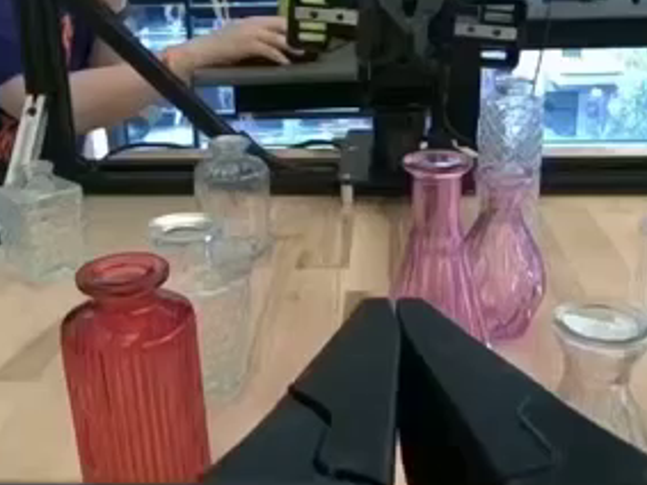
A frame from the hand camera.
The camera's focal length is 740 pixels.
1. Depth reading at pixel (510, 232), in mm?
Roughly 467 mm.
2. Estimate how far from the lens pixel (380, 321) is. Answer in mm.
Roughly 95 mm.
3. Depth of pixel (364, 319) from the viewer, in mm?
Roughly 97 mm.
